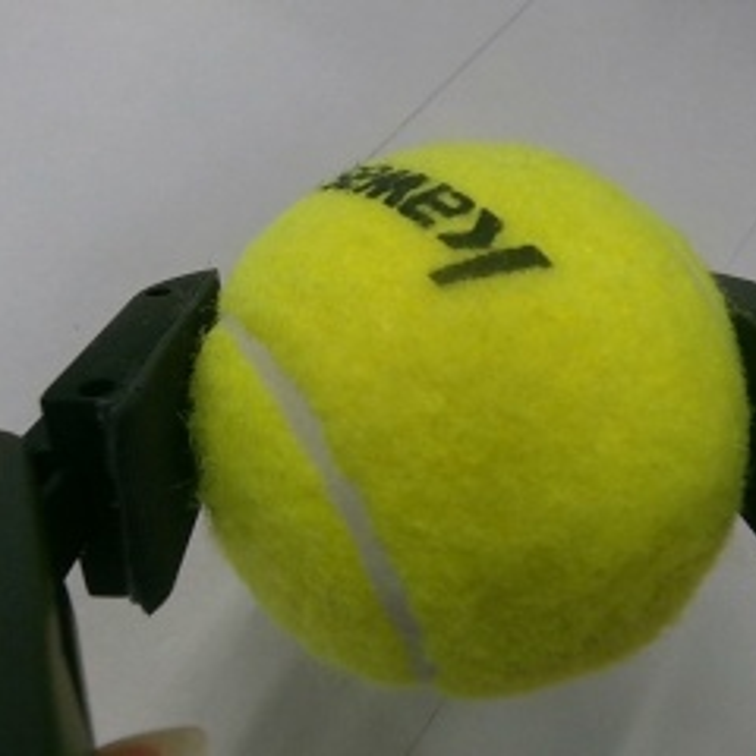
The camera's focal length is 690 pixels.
Q: distance from camera to the tennis ball?
a. 67 mm b. 100 mm c. 45 mm
A: a.
Q: Hey, how wide's the tennis ball?
a. 113 mm b. 66 mm
A: b.
